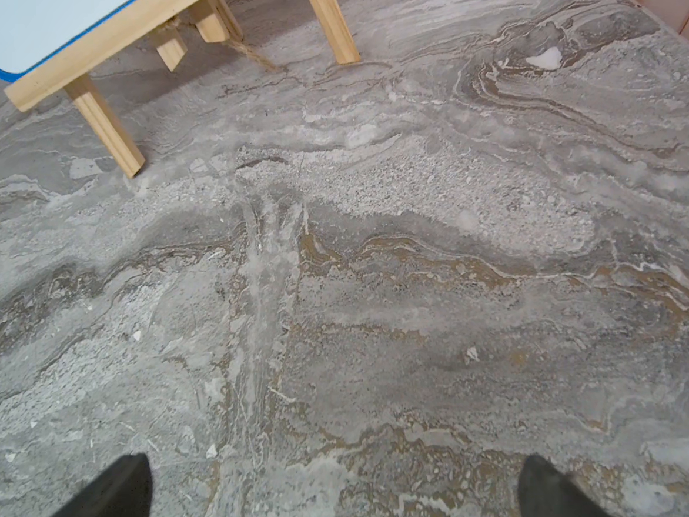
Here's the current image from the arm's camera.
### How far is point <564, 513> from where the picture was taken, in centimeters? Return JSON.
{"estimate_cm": 8.0}

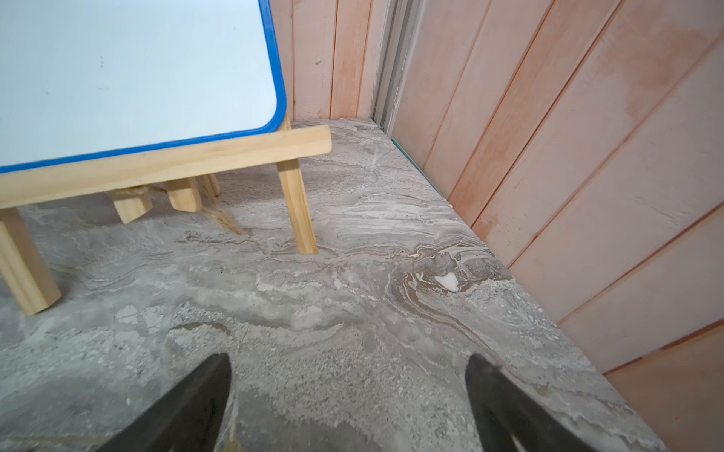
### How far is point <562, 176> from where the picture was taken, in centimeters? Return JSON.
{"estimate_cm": 26.0}

